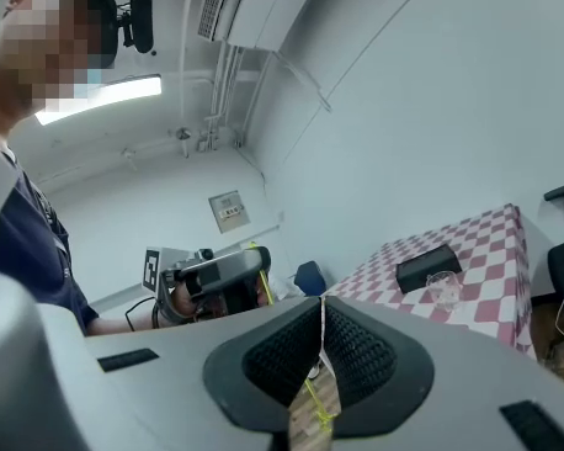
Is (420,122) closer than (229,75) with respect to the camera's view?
Yes

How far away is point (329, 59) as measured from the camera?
1189mm

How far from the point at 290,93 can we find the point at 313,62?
17.86 inches

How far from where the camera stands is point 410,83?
76.7 cm

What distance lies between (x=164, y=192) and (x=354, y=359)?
118.94 inches

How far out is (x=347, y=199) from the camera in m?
1.606

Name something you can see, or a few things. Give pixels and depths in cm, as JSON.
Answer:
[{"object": "cup", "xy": [443, 287], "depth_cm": 38.6}]

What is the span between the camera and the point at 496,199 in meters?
0.591

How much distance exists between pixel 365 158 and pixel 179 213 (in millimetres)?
2436

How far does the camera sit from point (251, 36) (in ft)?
3.875

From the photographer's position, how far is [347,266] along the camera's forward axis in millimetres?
1965

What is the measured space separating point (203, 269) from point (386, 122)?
53.74 inches

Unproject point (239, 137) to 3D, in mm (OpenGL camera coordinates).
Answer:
(-749, 1436, -2928)

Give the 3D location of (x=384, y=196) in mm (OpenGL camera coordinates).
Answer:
(780, 214, -1265)

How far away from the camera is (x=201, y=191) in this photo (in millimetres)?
2697

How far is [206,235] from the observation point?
8.451 feet

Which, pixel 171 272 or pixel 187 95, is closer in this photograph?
pixel 171 272

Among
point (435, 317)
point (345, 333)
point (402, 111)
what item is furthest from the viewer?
point (402, 111)
